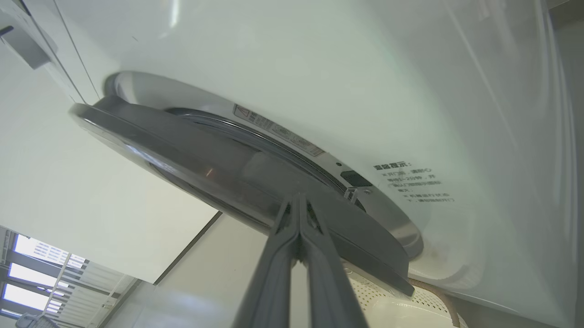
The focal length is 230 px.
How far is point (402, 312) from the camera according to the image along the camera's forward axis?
49.0cm

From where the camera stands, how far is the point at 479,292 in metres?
0.287

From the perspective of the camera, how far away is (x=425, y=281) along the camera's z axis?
36.5cm

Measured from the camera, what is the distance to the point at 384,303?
52.9 centimetres
